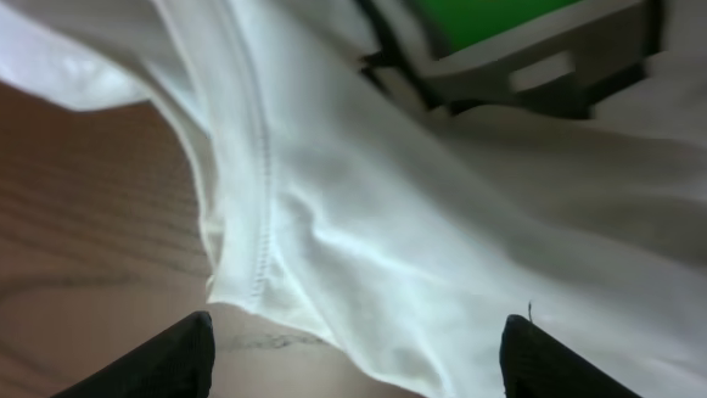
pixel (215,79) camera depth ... 14 centimetres
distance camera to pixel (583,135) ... 16 centimetres
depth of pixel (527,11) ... 14 centimetres
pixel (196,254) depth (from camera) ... 18 centimetres
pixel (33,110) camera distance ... 17 centimetres
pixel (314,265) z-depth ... 16 centimetres
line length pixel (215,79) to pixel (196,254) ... 8 centimetres
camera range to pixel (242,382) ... 20 centimetres
